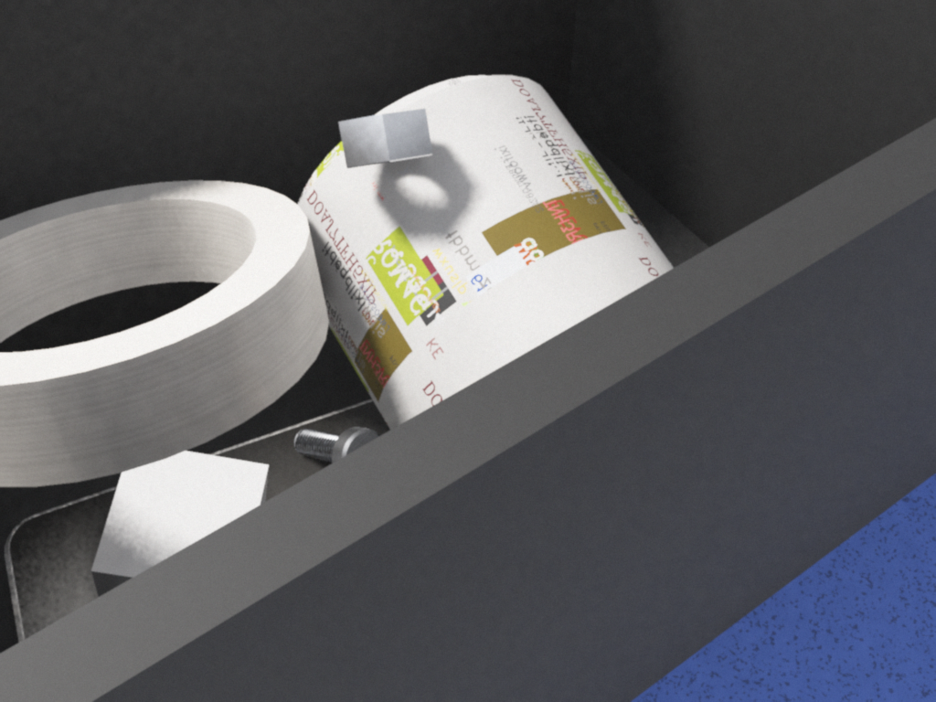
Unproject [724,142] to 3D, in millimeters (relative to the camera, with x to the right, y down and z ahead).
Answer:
(83, -68, 336)

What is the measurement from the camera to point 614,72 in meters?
0.369

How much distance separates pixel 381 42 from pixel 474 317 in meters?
0.133

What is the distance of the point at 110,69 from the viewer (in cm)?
27.7

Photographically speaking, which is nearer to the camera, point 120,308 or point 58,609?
point 58,609

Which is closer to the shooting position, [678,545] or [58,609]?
[678,545]

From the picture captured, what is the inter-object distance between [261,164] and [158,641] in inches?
9.51

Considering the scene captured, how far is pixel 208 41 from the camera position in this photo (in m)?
0.289

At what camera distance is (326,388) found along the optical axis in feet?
1.093

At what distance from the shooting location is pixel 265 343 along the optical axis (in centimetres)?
21.8

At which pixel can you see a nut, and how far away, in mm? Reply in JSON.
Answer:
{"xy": [386, 138], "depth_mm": 222}

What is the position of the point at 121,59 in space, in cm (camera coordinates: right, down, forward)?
(-9.2, -7.8, 27.7)

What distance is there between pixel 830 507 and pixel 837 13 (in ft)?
0.424

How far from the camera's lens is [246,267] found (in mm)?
227

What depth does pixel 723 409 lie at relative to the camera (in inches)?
6.33

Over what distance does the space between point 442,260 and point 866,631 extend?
0.160 m

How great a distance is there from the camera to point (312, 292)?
0.236 meters
